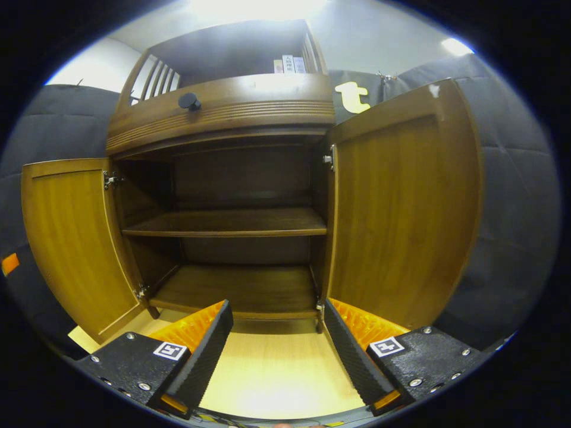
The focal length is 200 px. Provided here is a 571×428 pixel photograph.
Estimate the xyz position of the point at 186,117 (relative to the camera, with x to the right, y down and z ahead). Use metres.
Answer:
(-0.190, -0.216, 0.291)

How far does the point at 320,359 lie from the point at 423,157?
21.29 inches

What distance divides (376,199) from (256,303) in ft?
1.509

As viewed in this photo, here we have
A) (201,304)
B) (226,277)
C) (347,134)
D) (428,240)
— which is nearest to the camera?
(428,240)

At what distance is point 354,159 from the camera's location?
10.66 inches

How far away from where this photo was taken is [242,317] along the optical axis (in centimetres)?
43.7

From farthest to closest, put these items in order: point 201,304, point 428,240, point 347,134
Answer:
point 201,304 > point 347,134 > point 428,240

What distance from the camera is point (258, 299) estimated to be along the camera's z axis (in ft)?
1.670

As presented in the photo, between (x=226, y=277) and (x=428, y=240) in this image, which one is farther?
(x=226, y=277)

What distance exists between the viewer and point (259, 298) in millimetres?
521

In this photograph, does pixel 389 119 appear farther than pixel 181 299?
No

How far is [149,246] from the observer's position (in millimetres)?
490

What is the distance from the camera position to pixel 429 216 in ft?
0.438

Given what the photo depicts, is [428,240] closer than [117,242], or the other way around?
[428,240]

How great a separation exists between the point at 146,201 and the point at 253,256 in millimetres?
473

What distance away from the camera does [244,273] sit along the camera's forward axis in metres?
0.673

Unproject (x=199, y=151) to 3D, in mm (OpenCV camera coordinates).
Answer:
(-311, -261, 612)

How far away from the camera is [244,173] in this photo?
64.7cm

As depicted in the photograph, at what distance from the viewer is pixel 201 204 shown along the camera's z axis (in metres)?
0.665

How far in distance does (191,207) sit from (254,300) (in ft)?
1.477

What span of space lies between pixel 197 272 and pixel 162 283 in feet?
0.505

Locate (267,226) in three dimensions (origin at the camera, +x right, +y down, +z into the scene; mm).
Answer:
(-37, 30, 397)

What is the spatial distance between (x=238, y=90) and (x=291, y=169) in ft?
1.272
